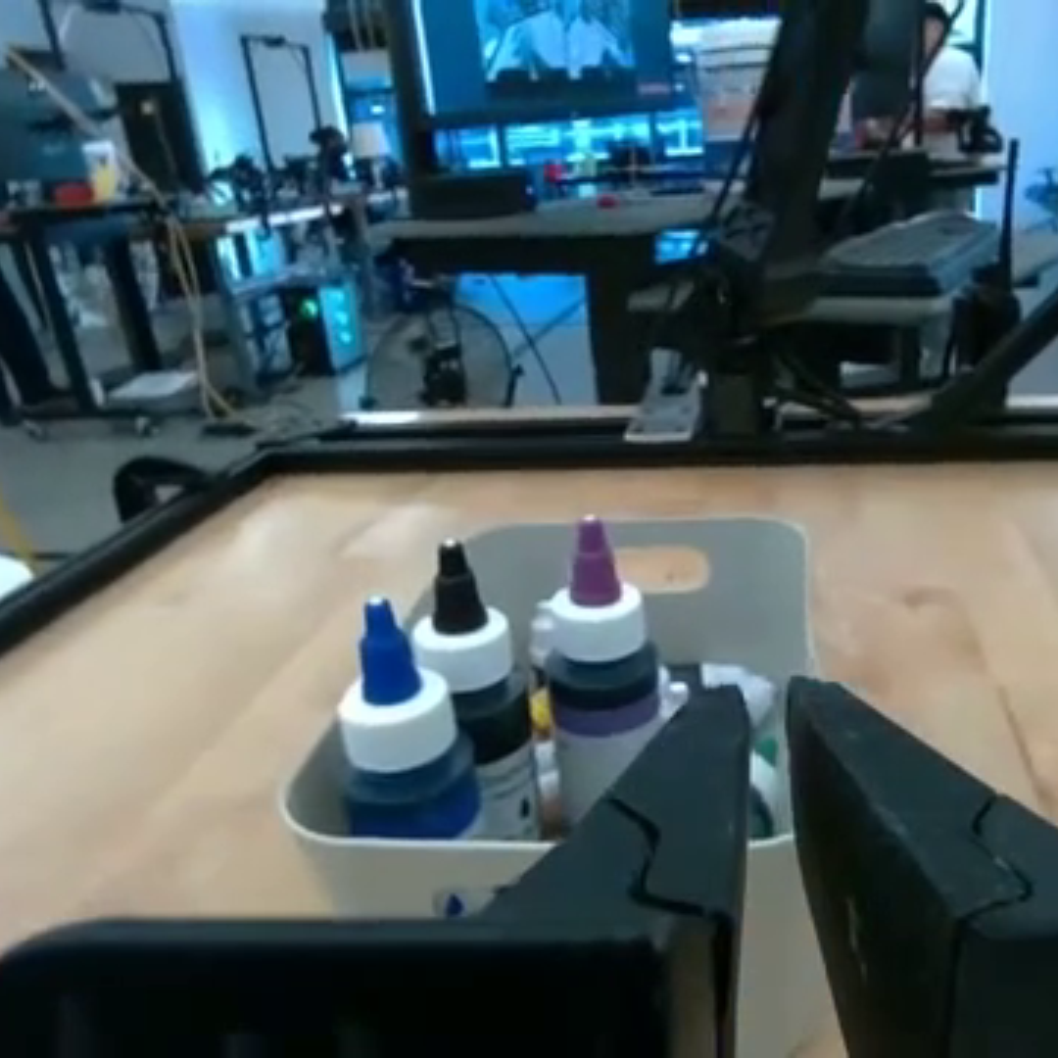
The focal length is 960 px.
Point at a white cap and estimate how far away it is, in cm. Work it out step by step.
Location: (398, 736)
Opposite edges: (342, 732), (449, 713)
Size in the image = √((449 − 342)² + (732 − 713)²) = 109 px
Actual size ≈ 2.5 cm
Depth = focal length × actual size ÷ size in the image = 960 × 2.5 ÷ 109 = 22.0 cm
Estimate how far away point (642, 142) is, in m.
1.406
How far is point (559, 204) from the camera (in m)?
1.289
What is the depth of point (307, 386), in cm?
441.5
